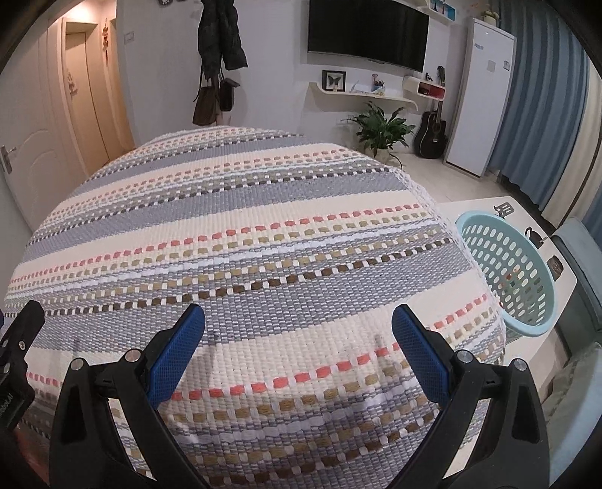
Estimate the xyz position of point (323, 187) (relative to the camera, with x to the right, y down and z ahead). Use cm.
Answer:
(2.6, -6.2, 24.6)

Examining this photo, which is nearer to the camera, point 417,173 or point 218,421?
point 218,421

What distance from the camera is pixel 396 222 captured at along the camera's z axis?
214mm

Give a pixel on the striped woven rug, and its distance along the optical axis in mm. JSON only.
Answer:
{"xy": [240, 241], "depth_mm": 189}

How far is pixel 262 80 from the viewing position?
135.8cm

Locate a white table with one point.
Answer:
[481,205]

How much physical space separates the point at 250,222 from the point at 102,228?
18.0 cm

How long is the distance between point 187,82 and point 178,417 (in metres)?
1.801

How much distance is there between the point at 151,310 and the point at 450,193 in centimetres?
209.8

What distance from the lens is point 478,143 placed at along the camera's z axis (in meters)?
1.680

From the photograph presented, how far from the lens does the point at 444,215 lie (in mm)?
231

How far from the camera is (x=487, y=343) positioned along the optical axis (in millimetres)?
126

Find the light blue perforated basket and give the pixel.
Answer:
[506, 275]

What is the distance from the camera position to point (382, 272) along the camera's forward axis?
6.80 inches

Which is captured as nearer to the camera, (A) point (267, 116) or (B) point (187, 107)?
(B) point (187, 107)

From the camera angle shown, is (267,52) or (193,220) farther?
(267,52)

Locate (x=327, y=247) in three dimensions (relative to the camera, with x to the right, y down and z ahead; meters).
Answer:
(0.023, 0.002, 0.189)

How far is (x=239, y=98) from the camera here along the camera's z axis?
1410mm

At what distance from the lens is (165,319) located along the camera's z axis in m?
0.135

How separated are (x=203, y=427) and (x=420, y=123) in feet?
8.607
